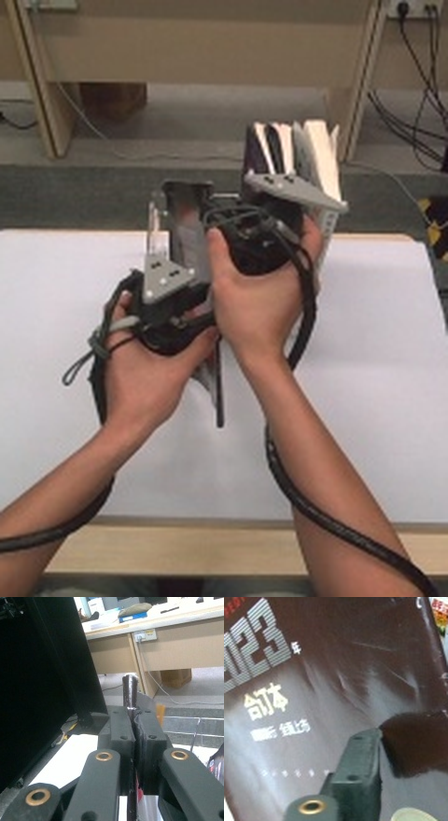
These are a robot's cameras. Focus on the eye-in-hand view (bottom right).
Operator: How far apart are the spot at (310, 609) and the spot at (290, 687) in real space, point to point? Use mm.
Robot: 47 mm
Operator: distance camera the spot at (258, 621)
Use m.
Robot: 0.145 m
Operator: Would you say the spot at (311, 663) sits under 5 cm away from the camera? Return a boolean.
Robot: false
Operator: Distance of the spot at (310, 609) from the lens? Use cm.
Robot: 10.7 cm
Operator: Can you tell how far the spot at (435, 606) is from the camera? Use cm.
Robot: 25.6 cm
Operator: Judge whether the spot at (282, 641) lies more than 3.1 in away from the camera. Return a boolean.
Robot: true
